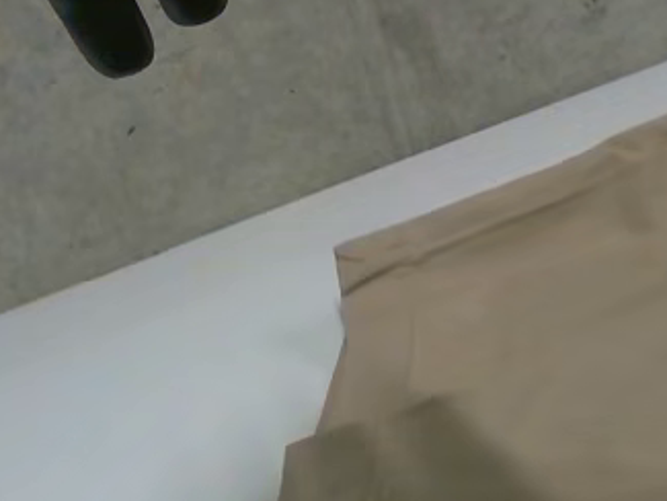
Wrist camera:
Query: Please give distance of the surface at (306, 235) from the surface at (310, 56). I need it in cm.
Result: 16.3 cm
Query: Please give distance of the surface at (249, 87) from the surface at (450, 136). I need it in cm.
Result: 18.1 cm
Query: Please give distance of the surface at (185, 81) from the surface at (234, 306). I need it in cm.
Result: 22.5 cm
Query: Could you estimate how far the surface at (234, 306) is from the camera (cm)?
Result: 51.4 cm
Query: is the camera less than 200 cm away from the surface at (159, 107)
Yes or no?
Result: yes
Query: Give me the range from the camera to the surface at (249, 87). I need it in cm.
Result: 66.6 cm
